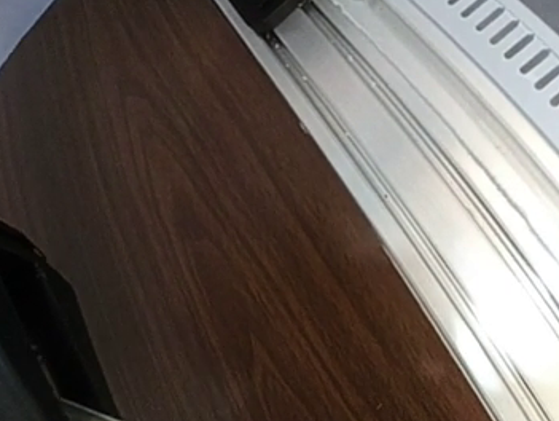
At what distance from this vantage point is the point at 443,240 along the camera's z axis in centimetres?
23.4

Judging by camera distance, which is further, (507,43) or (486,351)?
(507,43)

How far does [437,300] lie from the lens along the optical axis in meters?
0.229

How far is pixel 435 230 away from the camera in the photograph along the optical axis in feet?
0.777

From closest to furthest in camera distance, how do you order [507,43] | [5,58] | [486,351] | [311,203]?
[486,351]
[507,43]
[311,203]
[5,58]

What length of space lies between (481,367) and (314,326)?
0.083m

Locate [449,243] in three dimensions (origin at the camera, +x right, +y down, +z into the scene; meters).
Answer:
(0.076, 0.015, 0.232)

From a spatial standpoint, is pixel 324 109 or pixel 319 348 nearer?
pixel 319 348

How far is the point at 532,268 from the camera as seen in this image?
21.0 centimetres

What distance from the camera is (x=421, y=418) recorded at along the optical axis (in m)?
0.220

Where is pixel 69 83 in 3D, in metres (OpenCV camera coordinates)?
(-0.176, -0.105, 0.417)

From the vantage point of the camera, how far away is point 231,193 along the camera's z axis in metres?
0.301

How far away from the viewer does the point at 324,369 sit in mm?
250

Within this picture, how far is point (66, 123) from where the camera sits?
1.321 ft

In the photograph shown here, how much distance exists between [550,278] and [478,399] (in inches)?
2.34

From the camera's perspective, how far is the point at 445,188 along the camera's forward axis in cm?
23.8

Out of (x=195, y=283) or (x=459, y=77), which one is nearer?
(x=459, y=77)

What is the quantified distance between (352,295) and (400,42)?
0.132m

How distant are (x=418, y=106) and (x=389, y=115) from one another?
0.051ft

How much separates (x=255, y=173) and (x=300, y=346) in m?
0.098

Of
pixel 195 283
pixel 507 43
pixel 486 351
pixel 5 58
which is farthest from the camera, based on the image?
pixel 5 58

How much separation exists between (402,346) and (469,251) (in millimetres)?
52

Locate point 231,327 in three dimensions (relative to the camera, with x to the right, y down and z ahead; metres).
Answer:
(-0.025, 0.063, 0.281)
